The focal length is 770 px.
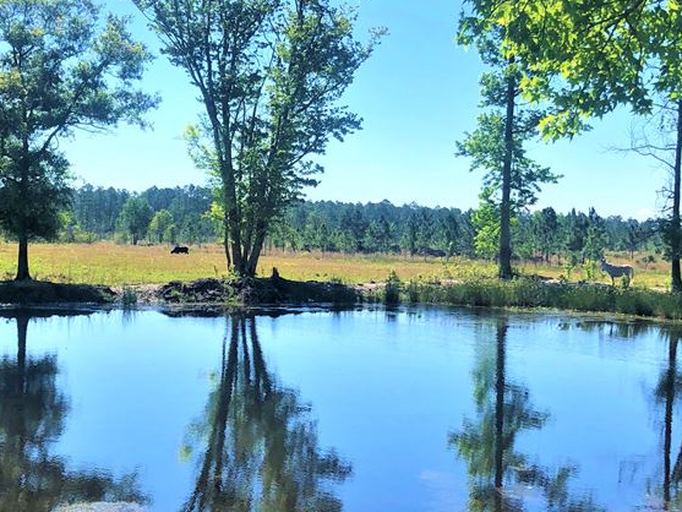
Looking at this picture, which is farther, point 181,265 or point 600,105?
point 181,265

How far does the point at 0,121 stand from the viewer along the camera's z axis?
918 inches

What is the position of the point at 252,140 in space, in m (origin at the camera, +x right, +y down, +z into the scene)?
(-3.25, -4.24, 28.55)

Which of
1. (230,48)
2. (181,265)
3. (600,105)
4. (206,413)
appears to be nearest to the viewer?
(600,105)

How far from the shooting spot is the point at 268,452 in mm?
7574

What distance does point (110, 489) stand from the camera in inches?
248

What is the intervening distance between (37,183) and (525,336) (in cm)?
1563

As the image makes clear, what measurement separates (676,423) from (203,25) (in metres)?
22.1

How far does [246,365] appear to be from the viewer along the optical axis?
1266 centimetres

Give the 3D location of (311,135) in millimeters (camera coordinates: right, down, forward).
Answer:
(-1092, -4430, 28655)

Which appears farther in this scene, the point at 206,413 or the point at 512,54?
the point at 206,413

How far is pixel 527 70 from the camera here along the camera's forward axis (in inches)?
214

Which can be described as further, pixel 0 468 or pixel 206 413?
pixel 206 413

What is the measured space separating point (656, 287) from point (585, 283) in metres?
4.49

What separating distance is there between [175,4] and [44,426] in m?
21.6

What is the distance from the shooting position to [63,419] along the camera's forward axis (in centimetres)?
863

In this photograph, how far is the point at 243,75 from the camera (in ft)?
90.4

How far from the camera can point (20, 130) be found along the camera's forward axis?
924 inches

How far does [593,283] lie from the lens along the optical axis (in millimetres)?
30250

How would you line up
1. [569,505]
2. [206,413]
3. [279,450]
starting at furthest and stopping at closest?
[206,413]
[279,450]
[569,505]

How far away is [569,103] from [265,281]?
20716mm

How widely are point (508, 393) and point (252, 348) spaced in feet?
18.0

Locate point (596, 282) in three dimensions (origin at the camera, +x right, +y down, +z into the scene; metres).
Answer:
(10.93, 1.14, 33.26)
